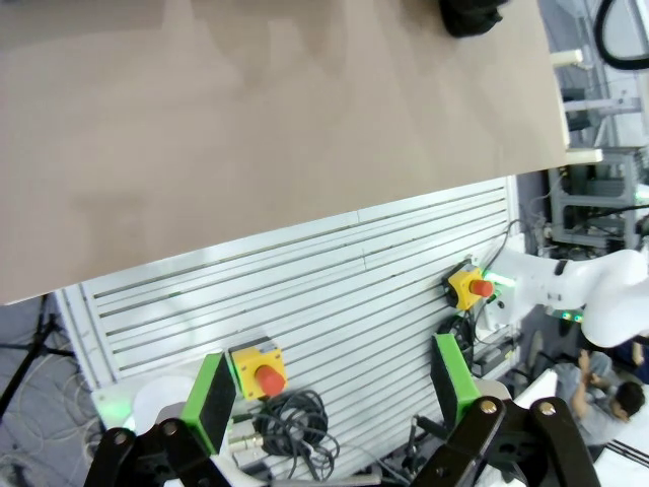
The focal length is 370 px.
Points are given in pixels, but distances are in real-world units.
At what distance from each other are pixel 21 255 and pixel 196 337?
0.311 metres

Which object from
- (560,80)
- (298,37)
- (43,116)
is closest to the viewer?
(43,116)

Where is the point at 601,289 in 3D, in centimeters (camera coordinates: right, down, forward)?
(56.0, 8.0, 60.1)

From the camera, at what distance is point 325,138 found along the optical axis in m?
0.469

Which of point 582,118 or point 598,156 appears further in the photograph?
point 582,118

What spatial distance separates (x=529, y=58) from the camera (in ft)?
2.282

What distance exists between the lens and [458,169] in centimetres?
60.0

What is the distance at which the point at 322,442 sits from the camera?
27.67 inches

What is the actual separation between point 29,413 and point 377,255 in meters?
1.445

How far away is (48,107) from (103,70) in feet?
0.248

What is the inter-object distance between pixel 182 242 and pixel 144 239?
0.044 meters

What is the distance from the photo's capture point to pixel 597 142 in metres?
2.824

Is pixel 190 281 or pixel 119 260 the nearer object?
pixel 119 260

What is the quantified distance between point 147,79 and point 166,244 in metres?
0.190

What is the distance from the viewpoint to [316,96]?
0.454m

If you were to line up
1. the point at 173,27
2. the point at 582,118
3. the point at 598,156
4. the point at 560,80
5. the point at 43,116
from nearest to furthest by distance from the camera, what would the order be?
the point at 43,116
the point at 173,27
the point at 598,156
the point at 582,118
the point at 560,80

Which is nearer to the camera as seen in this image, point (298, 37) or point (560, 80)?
point (298, 37)

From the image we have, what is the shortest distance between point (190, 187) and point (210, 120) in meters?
0.081

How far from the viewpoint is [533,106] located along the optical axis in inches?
28.10

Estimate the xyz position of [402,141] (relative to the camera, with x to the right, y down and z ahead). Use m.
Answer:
(0.113, -0.163, 0.531)

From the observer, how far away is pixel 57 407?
1.059 meters

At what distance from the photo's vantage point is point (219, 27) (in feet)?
1.241

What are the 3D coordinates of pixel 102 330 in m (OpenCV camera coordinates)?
(-0.341, 0.122, 0.480)
